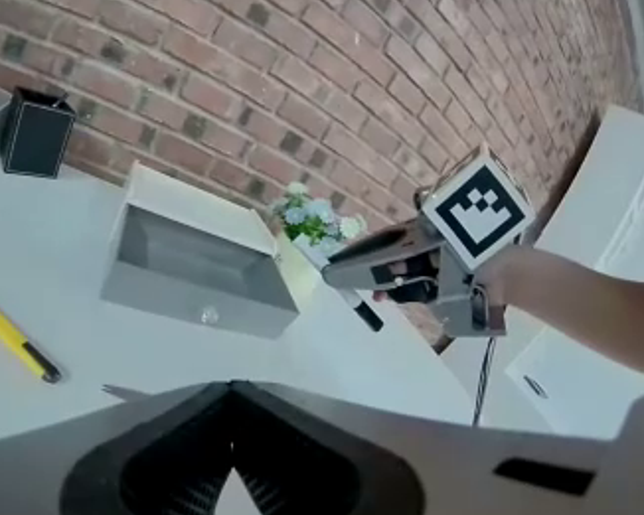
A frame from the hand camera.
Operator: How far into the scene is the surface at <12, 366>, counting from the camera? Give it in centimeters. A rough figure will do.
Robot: 14 centimeters
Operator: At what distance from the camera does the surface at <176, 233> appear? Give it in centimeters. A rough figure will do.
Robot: 38 centimeters
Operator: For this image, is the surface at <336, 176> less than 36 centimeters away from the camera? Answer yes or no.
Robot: no
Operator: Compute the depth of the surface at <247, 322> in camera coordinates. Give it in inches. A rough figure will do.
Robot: 14 inches
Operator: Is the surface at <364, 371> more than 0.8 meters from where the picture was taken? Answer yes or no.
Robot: no
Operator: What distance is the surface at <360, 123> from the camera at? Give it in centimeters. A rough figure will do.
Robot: 64 centimeters
